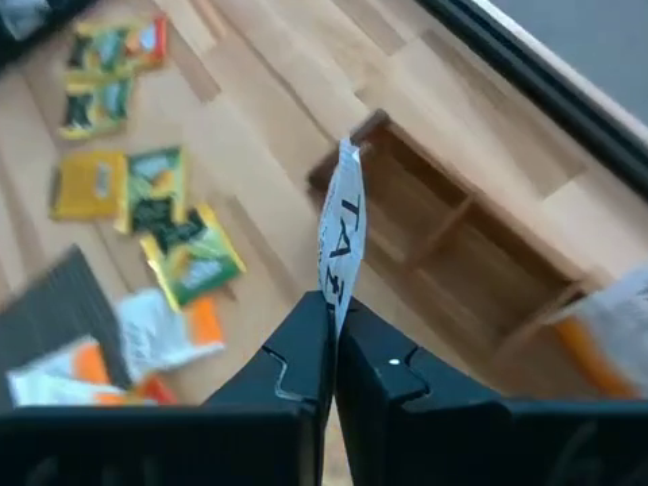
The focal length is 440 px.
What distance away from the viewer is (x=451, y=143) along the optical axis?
347mm

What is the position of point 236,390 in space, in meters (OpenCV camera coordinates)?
(-0.012, 0.021, 0.061)

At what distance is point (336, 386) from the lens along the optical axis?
9.5cm

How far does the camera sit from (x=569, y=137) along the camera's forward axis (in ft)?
1.091

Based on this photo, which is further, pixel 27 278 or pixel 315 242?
pixel 27 278

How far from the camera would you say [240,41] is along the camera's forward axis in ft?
1.351

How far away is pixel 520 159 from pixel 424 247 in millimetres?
98

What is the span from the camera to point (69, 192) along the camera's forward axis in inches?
15.49

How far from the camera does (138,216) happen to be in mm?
372

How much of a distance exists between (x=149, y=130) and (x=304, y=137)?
5.92 inches

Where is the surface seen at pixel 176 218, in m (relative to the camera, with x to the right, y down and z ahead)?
(-0.126, -0.021, 0.365)

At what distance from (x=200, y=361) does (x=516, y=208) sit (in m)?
0.259

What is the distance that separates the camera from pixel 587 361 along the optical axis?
0.273m

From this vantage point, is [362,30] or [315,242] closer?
[315,242]

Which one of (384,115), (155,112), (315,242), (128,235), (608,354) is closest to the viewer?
(608,354)

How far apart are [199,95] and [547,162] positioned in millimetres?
299

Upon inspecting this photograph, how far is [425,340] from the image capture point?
30.9 cm
